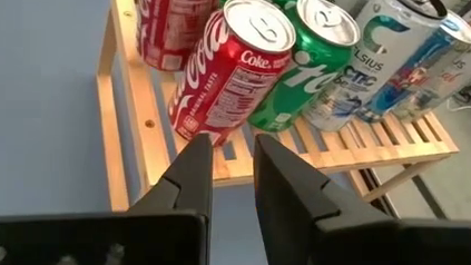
In the wrist camera, up or down from the end effector centerline, how far is the green Sprite can at (326, 27)?

Shift 0.004 m up to line up.

Distance the end effector must still advance to come level with the green Sprite can at (326, 27)?

Approx. 0.177 m.

Right or left: which way to slide the gripper toward the green Sprite can at (326, 27)?

That's right.

What is the distance between the camera and the placed red can at (239, 58)?

About 0.233 m from the camera.

